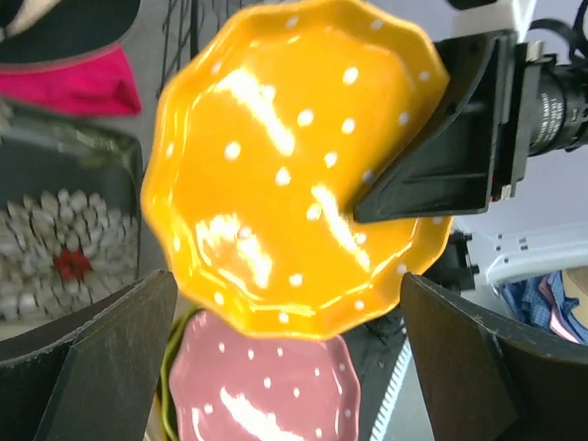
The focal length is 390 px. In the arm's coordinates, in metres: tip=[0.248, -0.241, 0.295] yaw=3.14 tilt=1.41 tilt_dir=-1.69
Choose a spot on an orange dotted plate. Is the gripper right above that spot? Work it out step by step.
Orange dotted plate: at (296, 105)
Going straight down, the gripper lands at: (122, 363)
Gap right in the image ≈ 0.012 m
Gap up in the image ≈ 0.105 m
Image right, in the arm's axes = (cos(yaw), sin(yaw)) = (cos(3.14), sin(3.14)) = (-1.000, 0.002)
Image up, in the arm's axes = (-sin(yaw), cos(yaw)) = (-0.002, -1.000)
Move = gap right * image right + gap up * image up = 0.012 * (-1.000, 0.002) + 0.105 * (-0.002, -1.000) = (-0.012, -0.105) m
New position = tip + move = (0.248, -0.241) + (-0.012, -0.105) = (0.236, -0.346) m
Distance to move = sqrt((-0.012)^2 + (-0.105)^2) = 0.106 m
Lined up (within 0.02 m)? 0.106 >= 0.02, so no
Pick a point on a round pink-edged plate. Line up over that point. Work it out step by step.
Round pink-edged plate: at (268, 402)
Going straight down, the gripper lands at: (122, 363)
Gap right in the image ≈ 0.135 m
Gap up in the image ≈ -0.025 m
Image right, in the arm's axes = (cos(yaw), sin(yaw)) = (cos(3.14), sin(3.14)) = (-1.000, 0.002)
Image up, in the arm's axes = (-sin(yaw), cos(yaw)) = (-0.002, -1.000)
Move = gap right * image right + gap up * image up = 0.135 * (-1.000, 0.002) + (-0.025) * (-0.002, -1.000) = (-0.135, 0.025) m
New position = tip + move = (0.248, -0.241) + (-0.135, 0.025) = (0.113, -0.216) m
Distance to move = sqrt((-0.135)^2 + 0.025^2) = 0.137 m
Lined up to begin with (within 0.02 m)? 0.137 >= 0.02, so no
